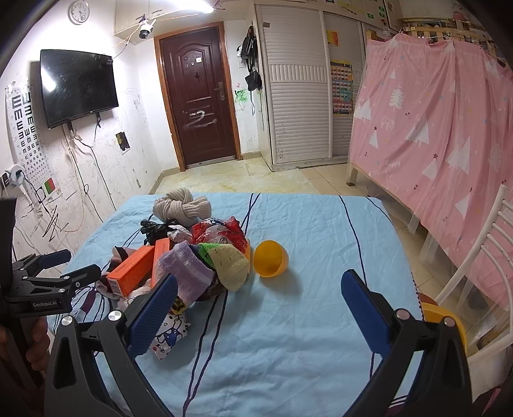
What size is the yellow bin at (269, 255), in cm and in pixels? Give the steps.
Physical size ≈ 4.1 cm
Edge pixels: (270, 240), (270, 277)
Apparent size = 277 − 240 = 37 px
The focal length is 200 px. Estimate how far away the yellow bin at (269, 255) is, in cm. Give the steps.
Depth = focal length × physical size ÷ apparent size = 200 × 4.1 ÷ 37 = 22.2 cm
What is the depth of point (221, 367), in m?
0.138
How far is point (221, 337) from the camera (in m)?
0.164
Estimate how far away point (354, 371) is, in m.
0.120
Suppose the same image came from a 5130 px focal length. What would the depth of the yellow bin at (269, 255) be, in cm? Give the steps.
Depth = focal length × physical size ÷ apparent size = 5130 × 4.1 ÷ 37 = 568.5 cm
